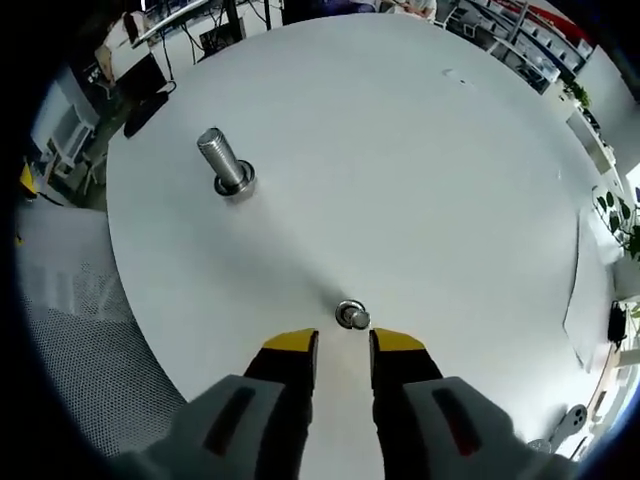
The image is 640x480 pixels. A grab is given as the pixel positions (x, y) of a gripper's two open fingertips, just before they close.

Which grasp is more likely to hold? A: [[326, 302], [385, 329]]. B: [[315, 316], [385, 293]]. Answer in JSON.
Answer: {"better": "A", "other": "slips"}

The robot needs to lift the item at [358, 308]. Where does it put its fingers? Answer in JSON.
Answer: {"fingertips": [[341, 338], [363, 292]]}

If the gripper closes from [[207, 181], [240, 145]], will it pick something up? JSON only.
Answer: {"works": true}

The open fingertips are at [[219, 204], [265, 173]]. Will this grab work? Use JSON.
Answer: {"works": false, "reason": "misses"}

